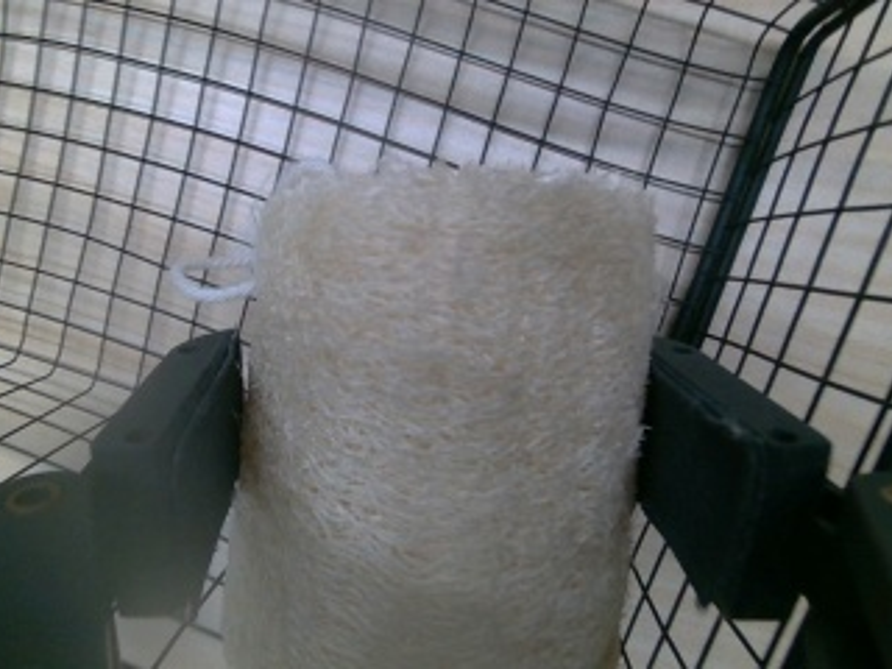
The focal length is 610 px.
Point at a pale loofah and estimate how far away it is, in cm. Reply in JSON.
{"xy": [447, 405], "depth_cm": 7.0}
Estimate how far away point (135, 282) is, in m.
0.173
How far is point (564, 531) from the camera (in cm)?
7.4
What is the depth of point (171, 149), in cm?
16.5
